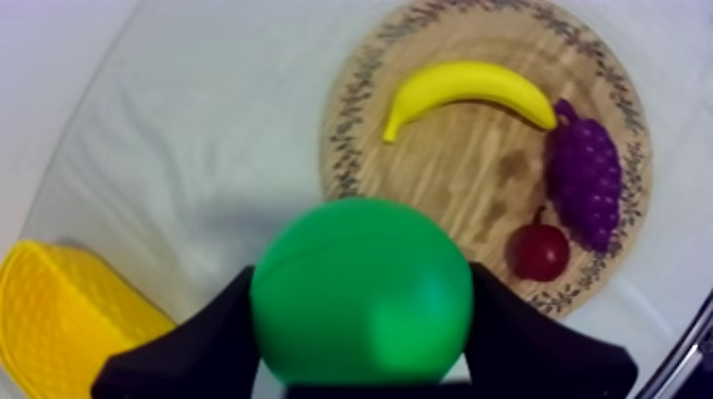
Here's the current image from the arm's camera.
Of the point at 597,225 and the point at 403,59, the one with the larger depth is the point at 403,59.
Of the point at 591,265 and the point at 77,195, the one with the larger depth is the point at 77,195.
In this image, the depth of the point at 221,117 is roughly thirty-nine centimetres.
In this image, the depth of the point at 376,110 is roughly thirty-seven centimetres.
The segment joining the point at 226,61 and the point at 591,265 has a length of forty-two centimetres.
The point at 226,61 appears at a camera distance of thirty-nine centimetres.
